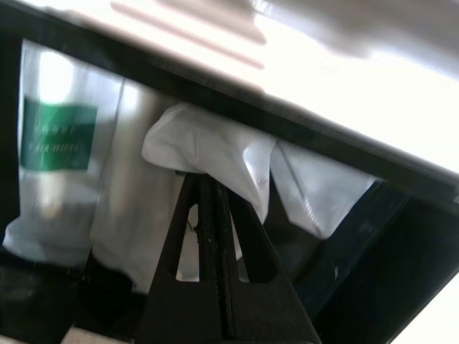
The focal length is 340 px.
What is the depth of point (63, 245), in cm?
16.0
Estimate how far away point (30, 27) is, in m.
0.075
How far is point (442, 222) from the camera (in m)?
0.123
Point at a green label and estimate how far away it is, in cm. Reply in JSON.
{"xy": [59, 125], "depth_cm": 12.6}
